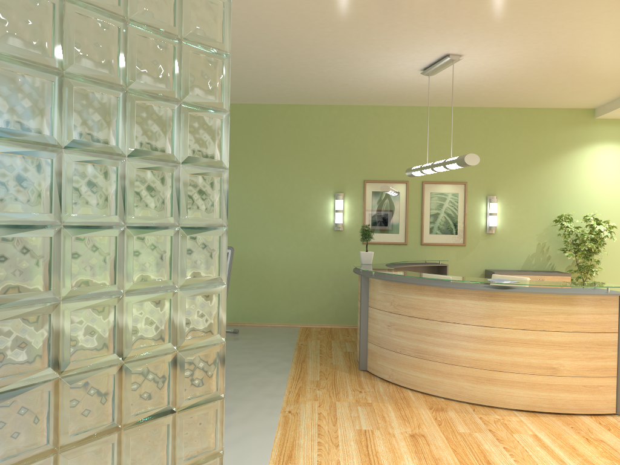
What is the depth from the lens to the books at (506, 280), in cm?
496.7
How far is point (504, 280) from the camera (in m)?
4.953
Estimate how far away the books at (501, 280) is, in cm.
494.2
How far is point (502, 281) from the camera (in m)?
4.819
